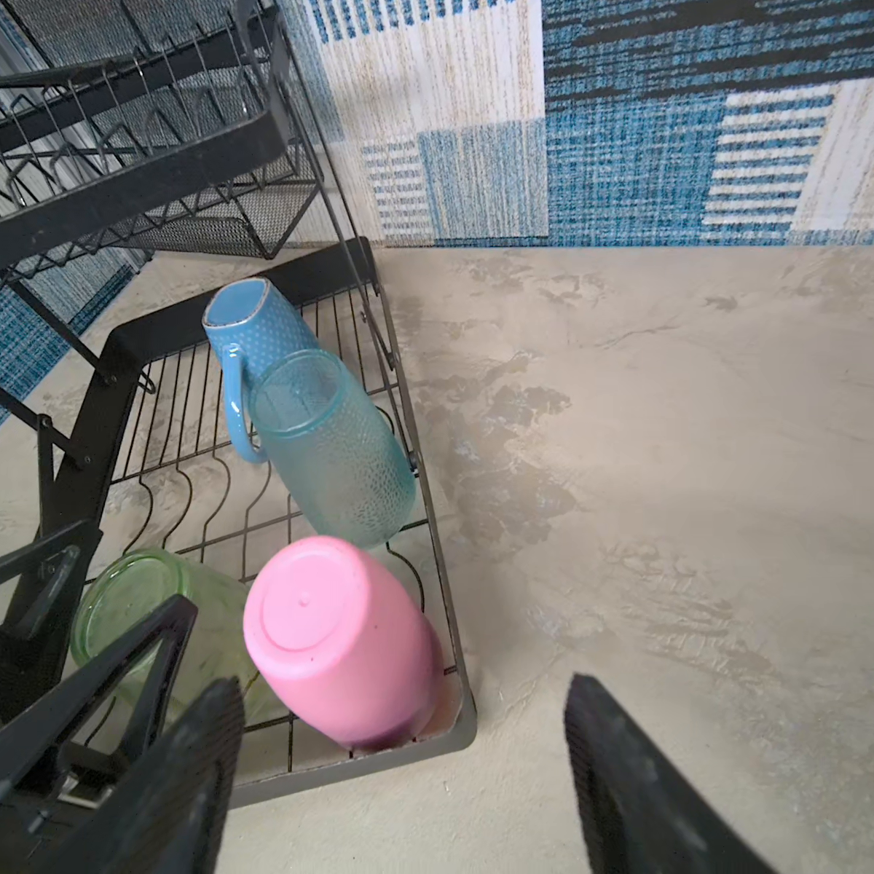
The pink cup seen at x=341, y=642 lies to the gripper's left.
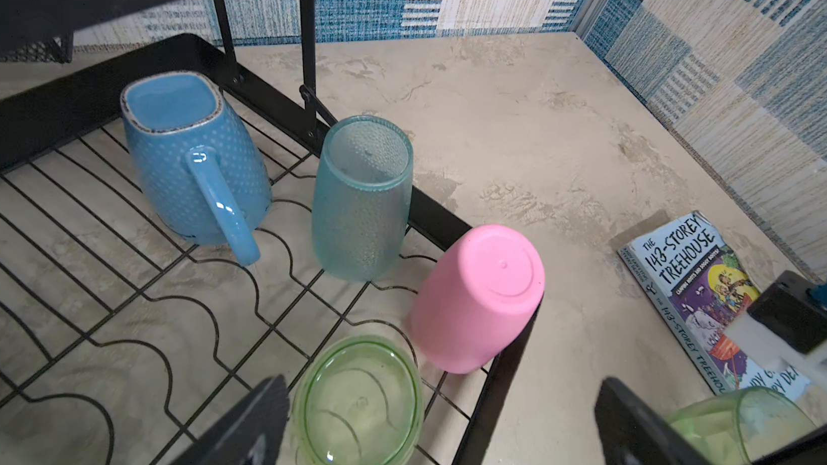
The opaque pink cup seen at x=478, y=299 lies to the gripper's right.
